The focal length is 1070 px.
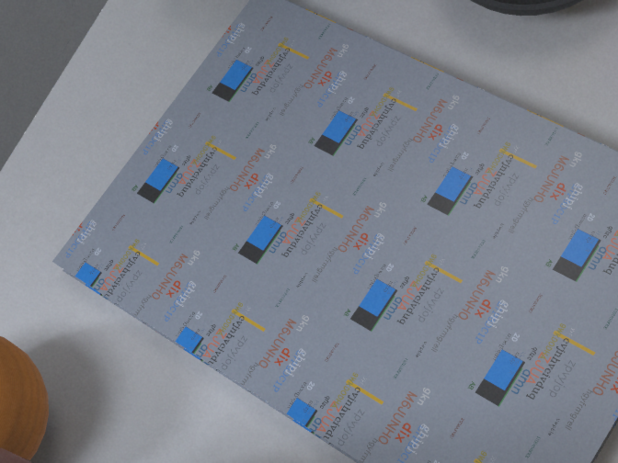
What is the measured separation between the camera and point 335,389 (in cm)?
43.9

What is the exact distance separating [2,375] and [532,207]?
229mm

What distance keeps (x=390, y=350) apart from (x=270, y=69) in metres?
0.15

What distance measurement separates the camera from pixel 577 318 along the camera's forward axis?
430 mm

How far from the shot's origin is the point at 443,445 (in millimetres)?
421

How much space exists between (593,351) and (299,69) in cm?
18.8

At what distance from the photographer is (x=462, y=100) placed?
0.48 metres

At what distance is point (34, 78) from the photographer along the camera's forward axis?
40.95 inches

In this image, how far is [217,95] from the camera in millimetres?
509

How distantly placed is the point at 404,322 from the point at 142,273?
4.75 inches

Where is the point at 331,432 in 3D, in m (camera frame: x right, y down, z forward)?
(0.009, 0.081, 0.432)

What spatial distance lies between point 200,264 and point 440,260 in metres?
0.11

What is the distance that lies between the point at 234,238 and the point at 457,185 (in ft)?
0.33

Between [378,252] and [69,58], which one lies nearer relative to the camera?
[378,252]

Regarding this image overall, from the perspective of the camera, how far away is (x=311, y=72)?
0.50 meters

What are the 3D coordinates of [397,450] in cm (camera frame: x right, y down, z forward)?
(3.5, 8.6, 42.4)

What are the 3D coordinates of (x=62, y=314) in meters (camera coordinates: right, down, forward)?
(-0.114, 0.038, 0.494)

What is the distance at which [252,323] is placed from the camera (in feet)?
1.50

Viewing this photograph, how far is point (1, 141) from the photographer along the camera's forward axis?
1029mm
